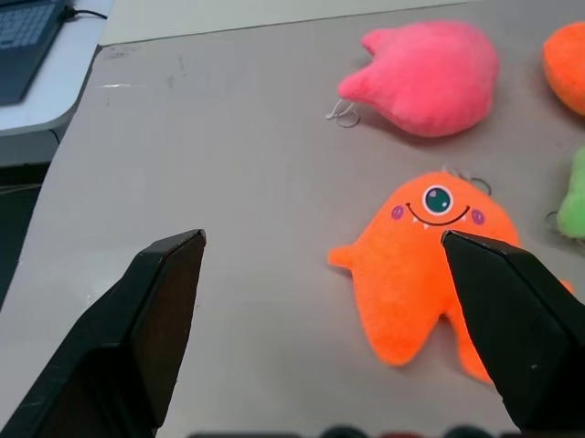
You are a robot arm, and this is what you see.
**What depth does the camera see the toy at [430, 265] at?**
18.5cm

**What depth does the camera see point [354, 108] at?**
29.2cm

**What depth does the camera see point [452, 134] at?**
26.5cm

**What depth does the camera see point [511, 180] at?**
24.0cm

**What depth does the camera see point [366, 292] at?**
19.4cm

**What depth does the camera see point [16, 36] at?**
58.8cm

